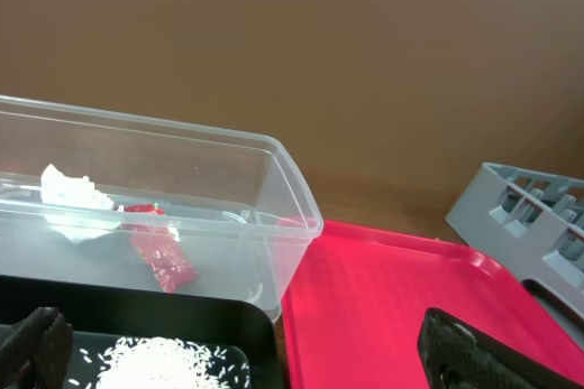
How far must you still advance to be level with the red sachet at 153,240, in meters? About 0.144 meters.
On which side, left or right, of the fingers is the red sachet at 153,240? I'd say left.
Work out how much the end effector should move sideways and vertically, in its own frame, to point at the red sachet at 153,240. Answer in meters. Go 0.064 meters to the left and 0.066 meters down.
